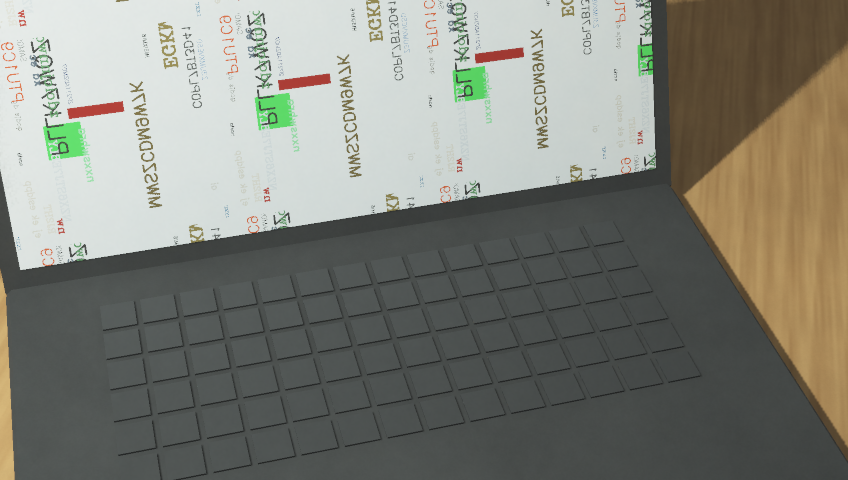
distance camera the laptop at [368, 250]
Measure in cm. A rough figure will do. About 65 cm
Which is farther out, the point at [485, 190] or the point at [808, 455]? The point at [485, 190]
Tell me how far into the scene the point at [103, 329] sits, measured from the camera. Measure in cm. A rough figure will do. About 60 cm
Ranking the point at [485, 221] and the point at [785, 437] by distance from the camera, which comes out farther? The point at [485, 221]
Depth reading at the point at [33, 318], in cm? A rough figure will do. About 61 cm
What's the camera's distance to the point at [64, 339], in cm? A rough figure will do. About 60 cm
